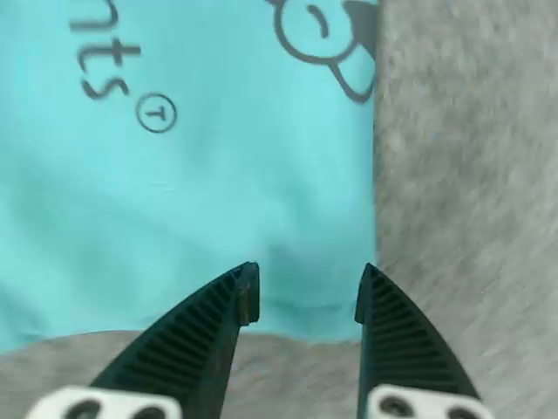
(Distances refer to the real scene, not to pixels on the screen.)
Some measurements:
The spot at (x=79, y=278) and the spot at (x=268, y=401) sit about 0.110m from each other.
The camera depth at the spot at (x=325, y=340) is 0.195m.
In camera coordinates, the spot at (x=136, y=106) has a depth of 0.141m.
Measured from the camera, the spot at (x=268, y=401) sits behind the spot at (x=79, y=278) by 0.043m.
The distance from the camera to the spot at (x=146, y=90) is 0.141m.
